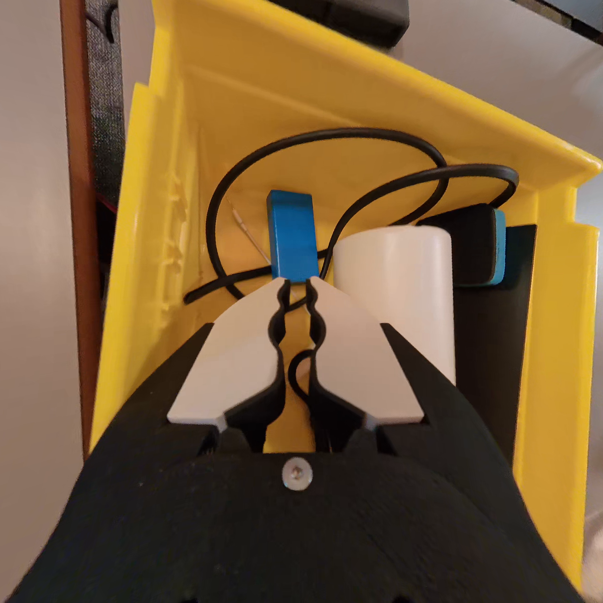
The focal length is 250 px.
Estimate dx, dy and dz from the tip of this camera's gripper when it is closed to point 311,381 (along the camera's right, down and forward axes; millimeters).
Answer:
(4, 34, -67)

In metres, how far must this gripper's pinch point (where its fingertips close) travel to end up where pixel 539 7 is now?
0.439

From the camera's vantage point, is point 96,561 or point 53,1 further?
point 53,1

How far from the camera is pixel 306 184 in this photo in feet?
0.531

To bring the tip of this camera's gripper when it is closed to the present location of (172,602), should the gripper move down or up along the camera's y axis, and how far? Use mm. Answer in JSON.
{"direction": "down", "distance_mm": 53}

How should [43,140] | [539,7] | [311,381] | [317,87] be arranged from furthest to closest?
[539,7] > [43,140] > [317,87] > [311,381]

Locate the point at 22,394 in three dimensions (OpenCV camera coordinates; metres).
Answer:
(-0.144, 0.048, 0.131)

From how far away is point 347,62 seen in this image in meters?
0.090

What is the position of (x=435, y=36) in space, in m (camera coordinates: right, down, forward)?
(0.123, -0.242, 0.231)

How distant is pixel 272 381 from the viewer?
2.85 inches

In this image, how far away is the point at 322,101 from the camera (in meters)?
0.105

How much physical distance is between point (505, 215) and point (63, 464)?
30.0 centimetres

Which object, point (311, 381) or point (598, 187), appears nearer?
point (311, 381)

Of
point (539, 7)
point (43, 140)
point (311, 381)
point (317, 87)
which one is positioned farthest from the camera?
point (539, 7)

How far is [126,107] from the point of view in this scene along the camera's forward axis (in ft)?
0.495

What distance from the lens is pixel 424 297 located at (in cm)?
13.9

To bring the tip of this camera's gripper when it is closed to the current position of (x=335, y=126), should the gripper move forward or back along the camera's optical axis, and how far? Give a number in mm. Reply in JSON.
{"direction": "back", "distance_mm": 27}

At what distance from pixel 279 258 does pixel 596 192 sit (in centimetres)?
42.6

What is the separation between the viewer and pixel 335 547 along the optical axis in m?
0.041

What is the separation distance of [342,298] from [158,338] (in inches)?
2.91

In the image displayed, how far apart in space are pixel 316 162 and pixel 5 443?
0.218 metres

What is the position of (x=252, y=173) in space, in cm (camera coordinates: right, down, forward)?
(-2.9, -7.6, 15.1)

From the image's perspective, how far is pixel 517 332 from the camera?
15.4cm

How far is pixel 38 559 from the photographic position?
43mm

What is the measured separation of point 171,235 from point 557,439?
219mm

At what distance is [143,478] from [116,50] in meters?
0.403

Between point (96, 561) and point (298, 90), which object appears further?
point (298, 90)
